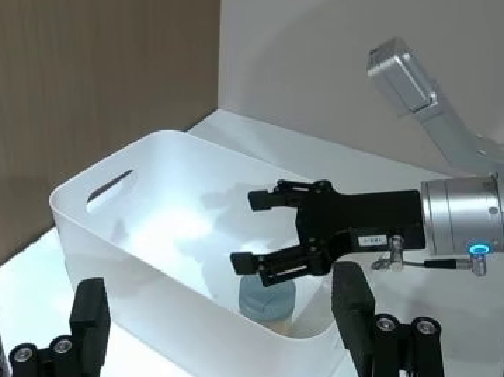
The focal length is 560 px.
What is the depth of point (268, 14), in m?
0.844
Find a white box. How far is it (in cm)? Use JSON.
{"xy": [159, 230], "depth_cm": 67.0}
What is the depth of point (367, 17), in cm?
76.4
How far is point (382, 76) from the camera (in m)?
0.355
